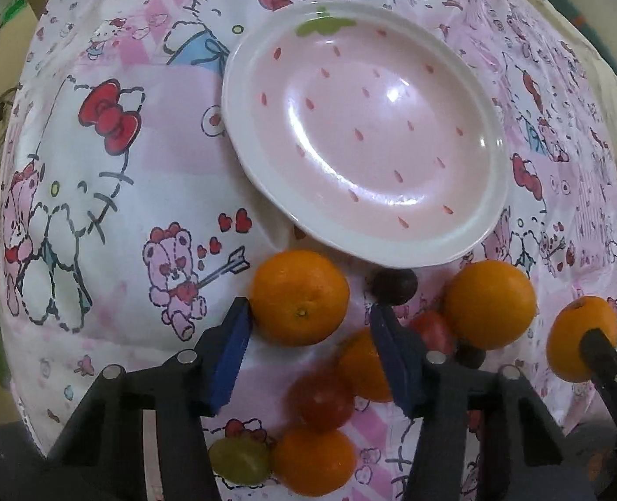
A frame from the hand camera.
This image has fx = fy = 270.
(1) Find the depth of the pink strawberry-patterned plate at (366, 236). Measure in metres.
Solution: 0.130 m.
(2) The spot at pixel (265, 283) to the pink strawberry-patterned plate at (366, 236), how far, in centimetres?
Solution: 5.4 cm.
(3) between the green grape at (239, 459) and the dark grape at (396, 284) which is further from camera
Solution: The dark grape.
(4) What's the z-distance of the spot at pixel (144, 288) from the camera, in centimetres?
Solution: 10.4 cm.
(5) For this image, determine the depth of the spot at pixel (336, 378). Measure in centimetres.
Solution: 12.3 cm.
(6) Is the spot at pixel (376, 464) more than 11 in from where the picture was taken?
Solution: No.
